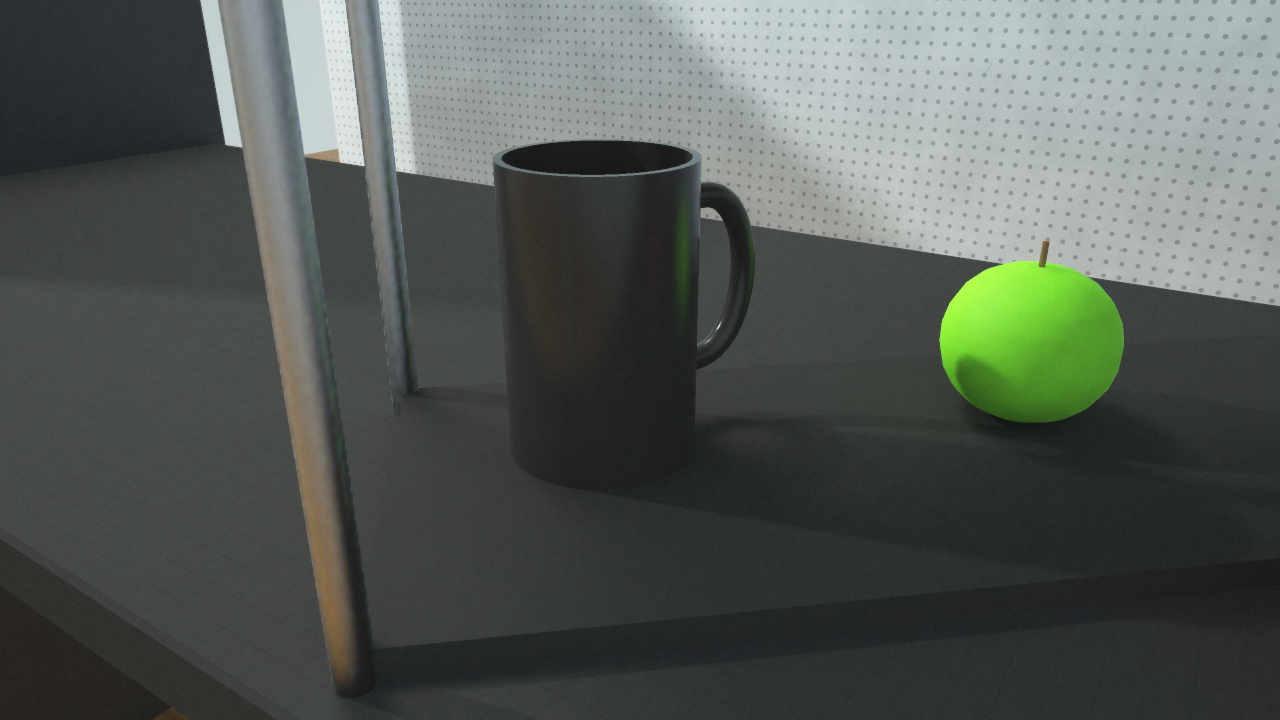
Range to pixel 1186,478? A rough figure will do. 13 in
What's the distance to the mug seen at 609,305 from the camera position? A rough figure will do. 12 in
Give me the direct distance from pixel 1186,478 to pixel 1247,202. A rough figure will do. 19 in
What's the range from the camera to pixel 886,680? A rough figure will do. 10 in
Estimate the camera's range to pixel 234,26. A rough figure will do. 7 in
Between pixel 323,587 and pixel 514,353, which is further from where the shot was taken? Pixel 514,353
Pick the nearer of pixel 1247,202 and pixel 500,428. Pixel 500,428
